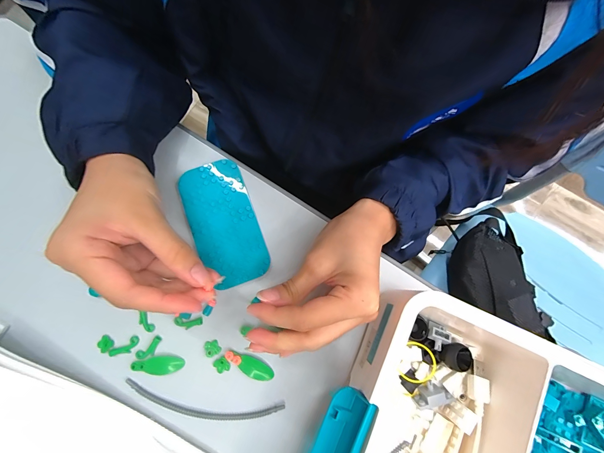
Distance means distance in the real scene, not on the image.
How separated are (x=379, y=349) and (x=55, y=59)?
1.183 ft

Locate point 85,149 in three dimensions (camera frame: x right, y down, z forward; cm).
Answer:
(-15.5, -5.5, 19.7)

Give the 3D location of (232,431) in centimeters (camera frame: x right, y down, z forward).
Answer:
(-6.2, 18.3, 24.5)

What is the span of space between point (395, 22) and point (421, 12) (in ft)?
0.053

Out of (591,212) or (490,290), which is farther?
(591,212)

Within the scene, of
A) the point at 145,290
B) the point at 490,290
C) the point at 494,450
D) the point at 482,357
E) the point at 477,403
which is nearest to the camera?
the point at 145,290

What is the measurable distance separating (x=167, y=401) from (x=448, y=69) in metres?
0.354

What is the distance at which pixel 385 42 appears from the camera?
0.188 metres

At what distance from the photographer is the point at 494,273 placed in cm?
48.6

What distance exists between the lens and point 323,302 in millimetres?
187

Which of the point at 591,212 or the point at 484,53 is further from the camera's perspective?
the point at 591,212

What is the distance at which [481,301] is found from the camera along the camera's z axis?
0.468m

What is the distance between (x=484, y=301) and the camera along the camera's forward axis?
469 mm

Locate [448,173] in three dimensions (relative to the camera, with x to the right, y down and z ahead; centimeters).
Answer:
(14.7, -5.3, 27.7)

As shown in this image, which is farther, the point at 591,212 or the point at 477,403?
the point at 591,212

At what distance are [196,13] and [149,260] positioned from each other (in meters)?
0.220

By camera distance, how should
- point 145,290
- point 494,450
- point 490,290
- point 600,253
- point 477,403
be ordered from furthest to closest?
point 600,253
point 490,290
point 477,403
point 494,450
point 145,290

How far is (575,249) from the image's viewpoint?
56.5 centimetres

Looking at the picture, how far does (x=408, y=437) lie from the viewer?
0.773ft

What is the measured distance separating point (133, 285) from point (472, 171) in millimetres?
328

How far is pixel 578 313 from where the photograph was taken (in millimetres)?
543

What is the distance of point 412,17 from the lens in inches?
7.00

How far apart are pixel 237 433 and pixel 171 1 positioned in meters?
0.387
